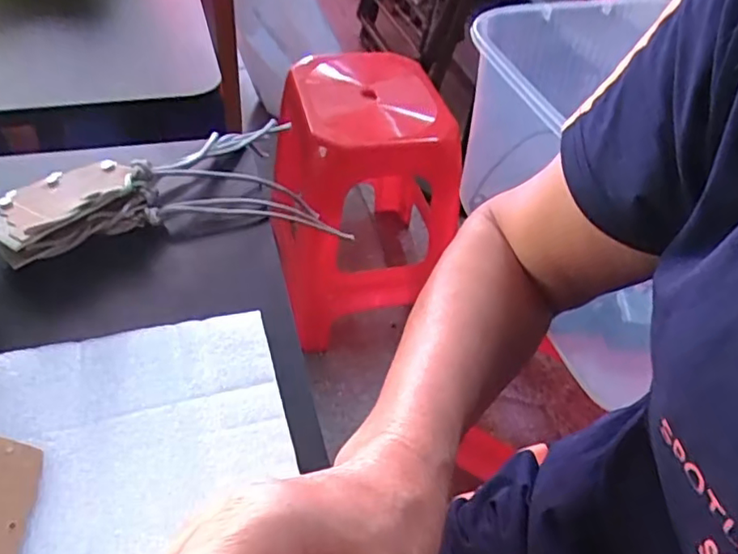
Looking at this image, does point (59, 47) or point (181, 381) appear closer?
point (181, 381)

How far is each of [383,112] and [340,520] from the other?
0.970 metres

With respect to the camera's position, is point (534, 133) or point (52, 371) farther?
point (534, 133)

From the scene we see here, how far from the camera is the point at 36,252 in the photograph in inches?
13.24

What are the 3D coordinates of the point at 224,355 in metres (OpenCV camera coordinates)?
(-0.075, 0.041, 0.306)

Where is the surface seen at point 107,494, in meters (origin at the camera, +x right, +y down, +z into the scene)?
(-0.113, 0.093, 0.252)

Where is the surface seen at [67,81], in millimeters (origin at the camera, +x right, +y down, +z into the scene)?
(-470, -305, 915)

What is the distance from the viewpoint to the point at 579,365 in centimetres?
68.0

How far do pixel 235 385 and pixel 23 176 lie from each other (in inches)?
10.30

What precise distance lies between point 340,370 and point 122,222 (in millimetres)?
865

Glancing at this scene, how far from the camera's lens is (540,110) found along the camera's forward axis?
76.1 centimetres

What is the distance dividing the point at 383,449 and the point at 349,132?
927mm

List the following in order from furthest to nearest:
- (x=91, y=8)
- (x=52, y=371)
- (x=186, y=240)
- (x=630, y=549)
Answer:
(x=91, y=8) > (x=186, y=240) > (x=630, y=549) > (x=52, y=371)

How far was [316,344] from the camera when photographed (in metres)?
1.254

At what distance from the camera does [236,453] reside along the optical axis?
269 millimetres

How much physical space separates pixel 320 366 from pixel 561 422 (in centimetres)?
50.8

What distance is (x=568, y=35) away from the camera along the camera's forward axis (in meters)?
0.779

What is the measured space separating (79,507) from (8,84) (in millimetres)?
908

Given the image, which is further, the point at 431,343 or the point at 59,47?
the point at 59,47

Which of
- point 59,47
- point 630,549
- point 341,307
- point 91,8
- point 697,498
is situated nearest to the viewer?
point 697,498

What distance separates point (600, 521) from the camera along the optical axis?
0.351 meters

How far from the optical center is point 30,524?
24.0cm

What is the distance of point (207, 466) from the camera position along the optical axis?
26.2cm
